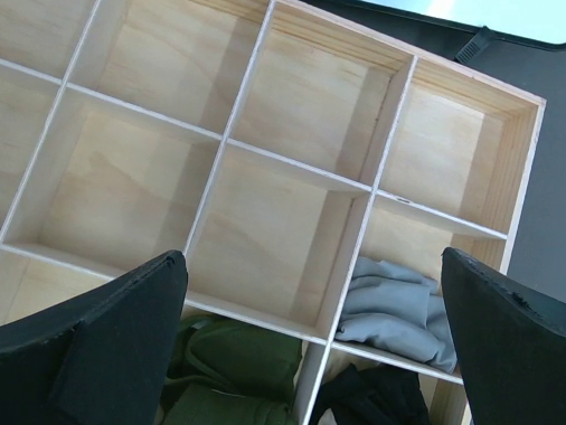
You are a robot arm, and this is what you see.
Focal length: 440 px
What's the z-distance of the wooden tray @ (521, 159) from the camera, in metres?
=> It's roughly 0.324 m from the lens.
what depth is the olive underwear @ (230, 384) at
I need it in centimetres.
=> Its depth is about 31.2 cm.
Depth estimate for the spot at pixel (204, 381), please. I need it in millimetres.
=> I'd say 305 mm.
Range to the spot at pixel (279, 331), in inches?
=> About 12.3 in.
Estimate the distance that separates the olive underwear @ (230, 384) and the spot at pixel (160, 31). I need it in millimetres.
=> 271 mm or so.
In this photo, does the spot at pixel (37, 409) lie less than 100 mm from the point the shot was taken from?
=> Yep
